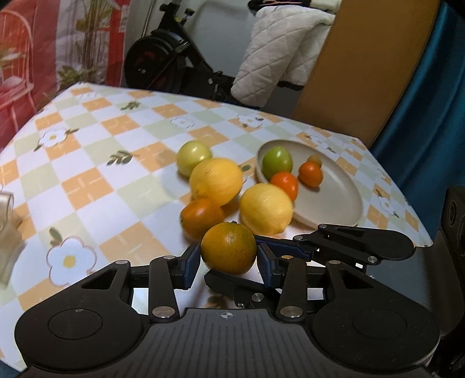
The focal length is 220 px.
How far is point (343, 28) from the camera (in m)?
0.442
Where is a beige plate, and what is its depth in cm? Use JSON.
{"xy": [334, 186], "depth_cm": 35.3}
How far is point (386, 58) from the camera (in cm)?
43.4
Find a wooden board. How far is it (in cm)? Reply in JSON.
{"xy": [357, 70], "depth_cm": 50.8}
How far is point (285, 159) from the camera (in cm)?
29.5
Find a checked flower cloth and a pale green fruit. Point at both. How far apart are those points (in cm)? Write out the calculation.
Checked flower cloth: pixel (102, 163), depth: about 25.7 cm
Pale green fruit: pixel (193, 154), depth: about 25.7 cm
Difference in the image plane: about 12.9 cm
Depth difference = 25.7 - 25.7 = 0.0 cm
Straight-line distance = sqrt(difference in the image plane^2 + depth difference^2) = sqrt(12.9^2 + 0.0^2) = 12.9 cm
